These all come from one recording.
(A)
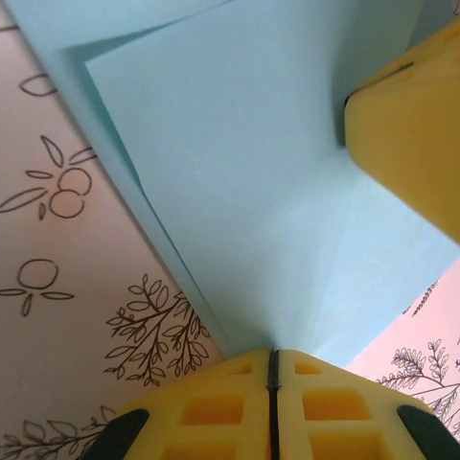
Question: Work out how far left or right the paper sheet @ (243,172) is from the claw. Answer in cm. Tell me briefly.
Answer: Estimate: 0.6 centimeters to the left.

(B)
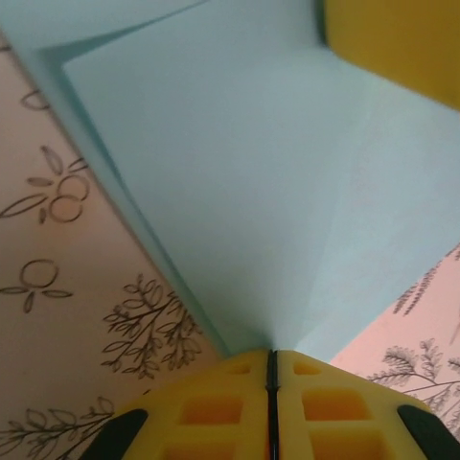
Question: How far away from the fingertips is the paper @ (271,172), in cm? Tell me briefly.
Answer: 4.8 centimeters.

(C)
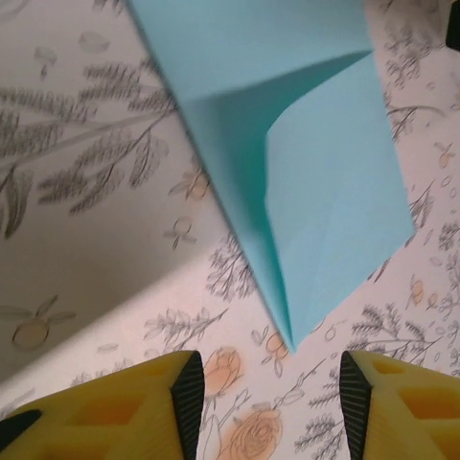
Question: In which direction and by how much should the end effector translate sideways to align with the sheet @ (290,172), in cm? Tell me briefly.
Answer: Maybe 0.8 centimeters to the right.

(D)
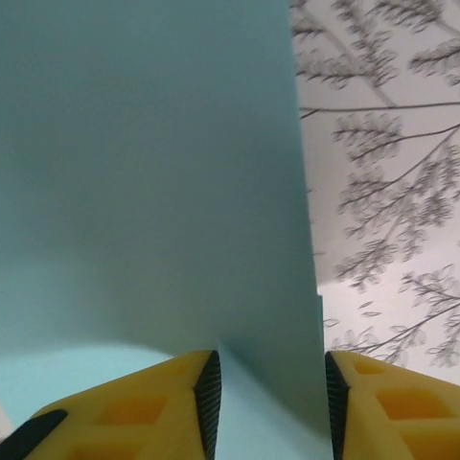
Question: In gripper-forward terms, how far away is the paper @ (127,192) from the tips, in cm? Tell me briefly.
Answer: Something like 1.7 centimeters.

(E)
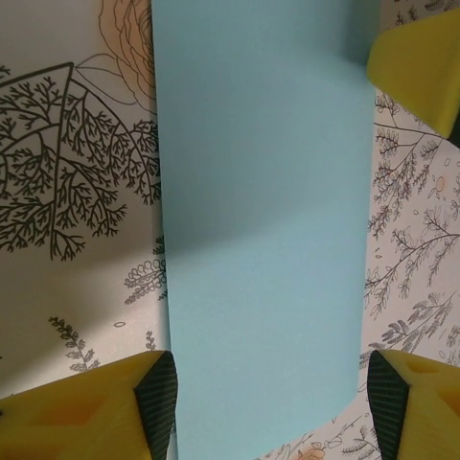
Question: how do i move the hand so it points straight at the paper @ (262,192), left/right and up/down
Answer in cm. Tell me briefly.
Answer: Go 0.3 centimeters to the left and 2.6 centimeters up.

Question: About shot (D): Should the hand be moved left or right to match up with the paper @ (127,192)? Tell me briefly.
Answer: It's left for the paper @ (127,192).

